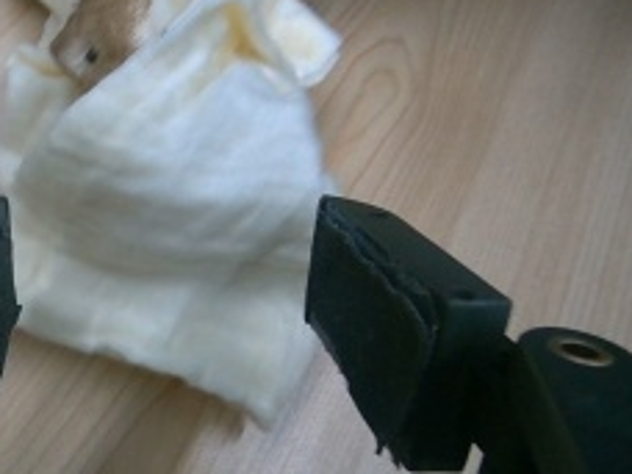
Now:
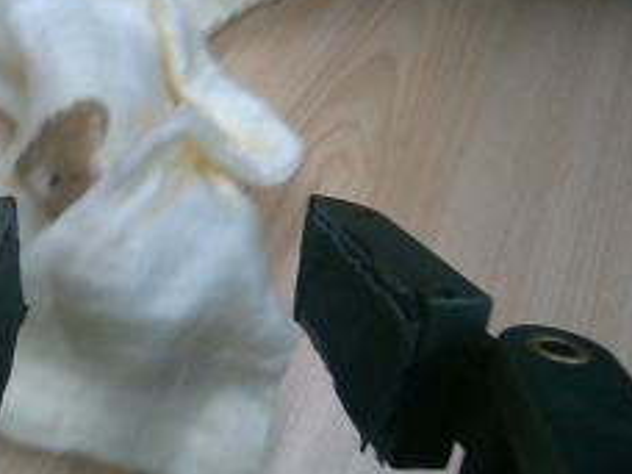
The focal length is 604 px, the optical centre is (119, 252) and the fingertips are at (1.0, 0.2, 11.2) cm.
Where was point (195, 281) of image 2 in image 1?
[246, 163]
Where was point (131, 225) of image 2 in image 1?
[175, 99]
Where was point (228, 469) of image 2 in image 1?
[271, 378]
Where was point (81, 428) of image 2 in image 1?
[112, 326]
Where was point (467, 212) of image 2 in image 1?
[517, 133]
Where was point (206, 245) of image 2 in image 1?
[259, 123]
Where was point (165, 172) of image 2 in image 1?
[211, 47]
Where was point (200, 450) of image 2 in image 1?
[242, 355]
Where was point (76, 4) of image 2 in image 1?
out of view
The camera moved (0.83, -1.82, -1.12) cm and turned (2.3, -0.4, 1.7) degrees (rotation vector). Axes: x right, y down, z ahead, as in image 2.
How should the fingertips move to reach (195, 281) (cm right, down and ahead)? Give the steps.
In image 1: (246, 163)
Lens distortion: small
With the camera's turn undone = (246, 163) rotated by (-2.3, 0.4, -1.7) degrees = (247, 184)
Parallax in y = 184 − 281 = -97 px
Pixels from centre = 184 − 252 = -68 px
Depth = (focal length × move down − pixels from centre × move ahead) ÷ parallax = (604 × (-1.82) − (-68) × (-1.12)) ÷ (-97) = (-1099.28 − 76.16) ÷ (-97) = -1175.44 ÷ (-97) = 12.1 cm
Right of the camera = (x − centre x) × depth ÷ focal length = (195 − 119) × 12.1 ÷ 604 = 1.5 cm
Down from the camera = (y − centre y) × depth ÷ focal length = (281 − 252) × 12.1 ÷ 604 = 0.6 cm
From the fingertips = (right, down, depth) − fingertips = (1.5, 0.6, 12.1) − (1.0, 0.2, 11.2) = (0.5, 0.4, 0.9) cm
Between the fingers? maybe
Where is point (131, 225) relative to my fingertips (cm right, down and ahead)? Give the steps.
In image 1: (175, 99)
Lens distortion: small
With the camera's turn undone = (175, 99) rotated by (-2.3, 0.4, -1.7) degrees = (175, 123)
Parallax in y = 123 − 225 = -102 px
Pixels from centre = 123 − 252 = -129 px
Depth = (focal length × move down − pixels from centre × move ahead) ÷ parallax = (604 × (-1.82) − (-129) × (-1.12)) ÷ (-102) = (-1099.28 − 144.48) ÷ (-102) = -1243.76 ÷ (-102) = 12.2 cm
Right of the camera = (x − centre x) × depth ÷ focal length = (131 − 119) × 12.2 ÷ 604 = 0.2 cm
Down from the camera = (y − centre y) × depth ÷ focal length = (225 − 252) × 12.2 ÷ 604 = -0.5 cm
From the fingertips = (right, down, depth) − fingertips = (0.2, -0.5, 12.2) − (1.0, 0.2, 11.2) = (-0.8, -0.7, 1.0) cm
Between the fingers? maybe
